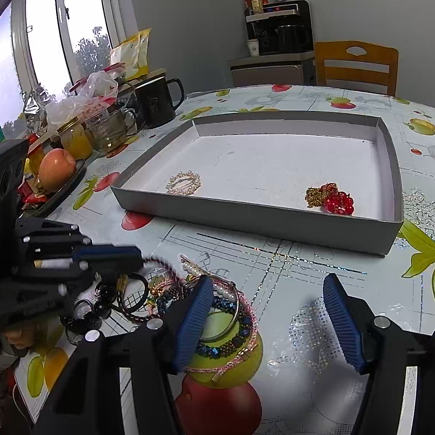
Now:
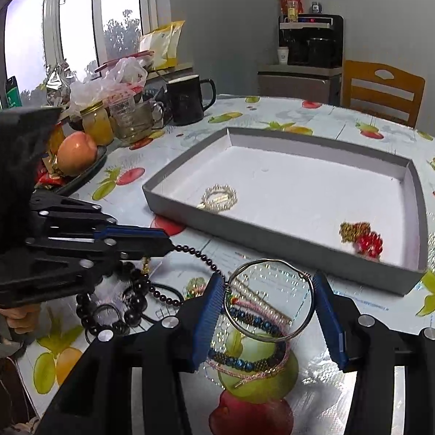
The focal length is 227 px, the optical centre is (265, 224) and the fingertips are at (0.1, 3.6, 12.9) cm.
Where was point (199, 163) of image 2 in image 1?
[167, 157]
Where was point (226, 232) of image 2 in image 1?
[191, 214]
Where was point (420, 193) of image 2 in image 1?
[392, 146]
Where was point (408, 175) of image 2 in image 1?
[380, 134]
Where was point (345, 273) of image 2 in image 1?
[314, 239]
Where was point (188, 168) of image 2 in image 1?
[156, 163]
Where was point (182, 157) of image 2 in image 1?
[148, 153]
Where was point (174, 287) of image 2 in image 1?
[140, 274]
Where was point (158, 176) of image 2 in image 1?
[126, 173]
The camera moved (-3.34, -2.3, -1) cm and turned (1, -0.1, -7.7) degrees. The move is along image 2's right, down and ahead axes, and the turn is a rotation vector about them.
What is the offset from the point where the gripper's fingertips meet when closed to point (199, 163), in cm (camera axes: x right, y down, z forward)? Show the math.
In image 1: (167, 157)
Lens distortion: too large to triangulate
Depth by eye ≈ 31.6 cm
Right of the camera ≈ -9.8 cm
Down from the camera ≈ -9.0 cm
From the fingertips = (right, down, depth) − fingertips = (-9.8, -9.0, 31.6) − (0.1, 3.6, 12.9) = (-9.9, -12.6, 18.7) cm
Would closing now pinch that exact spot? no
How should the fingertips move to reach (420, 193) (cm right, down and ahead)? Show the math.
In image 1: (392, 146)
Lens distortion: too large to triangulate
Depth by eye ≈ 20.3 cm
Right of the camera ≈ 16.9 cm
Down from the camera ≈ -3.4 cm
From the fingertips = (right, down, depth) − fingertips = (16.9, -3.4, 20.3) − (0.1, 3.6, 12.9) = (16.8, -7.0, 7.4) cm
Would closing now pinch that exact spot? no
